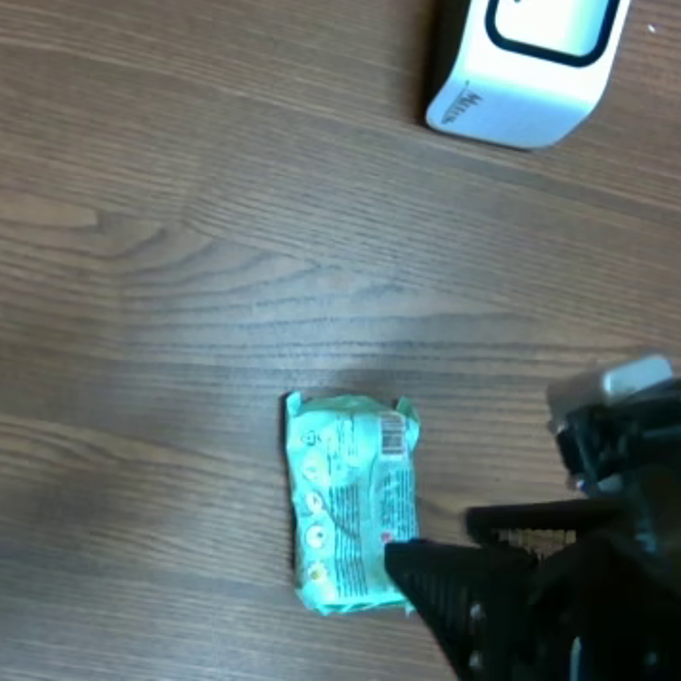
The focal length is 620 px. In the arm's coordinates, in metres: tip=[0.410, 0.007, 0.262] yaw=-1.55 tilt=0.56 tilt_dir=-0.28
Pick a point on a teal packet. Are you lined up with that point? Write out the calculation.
Teal packet: pixel (352, 439)
Spot straight below the gripper: (189, 429)
Error right in the image: about 0.092 m
Error up in the image: about -0.004 m
Image right, in the arm's axes = (cos(yaw), sin(yaw)) = (cos(-1.55), sin(-1.55)) = (0.021, -1.000)
Image up, in the arm's axes = (-sin(yaw), cos(yaw)) = (1.000, 0.021)
Move = error right * image right + error up * image up = 0.092 * (0.021, -1.000) + (-0.004) * (1.000, 0.021) = (-0.002, -0.092) m
Target = tip + move = (0.410, 0.007) + (-0.002, -0.092) = (0.408, -0.085) m
Distance to move = sqrt((-0.002)^2 + (-0.092)^2) = 0.092 m
Lined up (within 0.02 m)? 0.092 >= 0.02, so no
